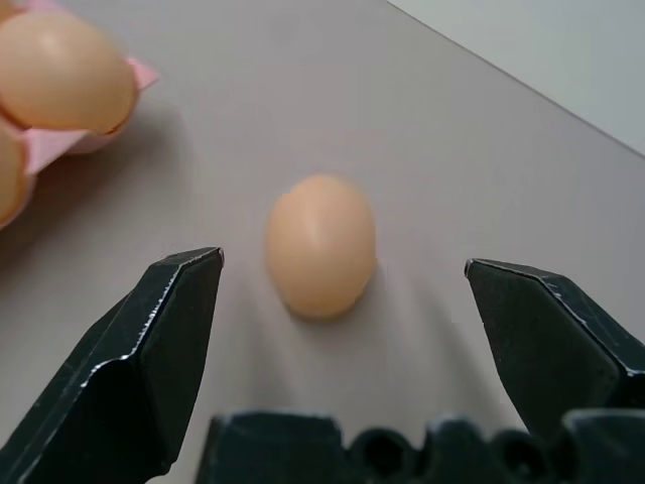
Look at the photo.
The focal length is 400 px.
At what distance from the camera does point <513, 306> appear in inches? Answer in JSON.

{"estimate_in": 3.2}

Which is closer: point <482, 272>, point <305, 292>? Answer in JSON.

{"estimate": "point <482, 272>"}

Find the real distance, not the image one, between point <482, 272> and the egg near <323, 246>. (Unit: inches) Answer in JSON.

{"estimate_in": 2.0}

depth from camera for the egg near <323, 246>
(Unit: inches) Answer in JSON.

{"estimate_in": 5.0}

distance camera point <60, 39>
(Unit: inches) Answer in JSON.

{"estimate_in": 5.3}

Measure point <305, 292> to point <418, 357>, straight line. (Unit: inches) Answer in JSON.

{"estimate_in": 2.0}

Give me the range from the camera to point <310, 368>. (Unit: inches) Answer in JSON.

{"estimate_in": 5.3}

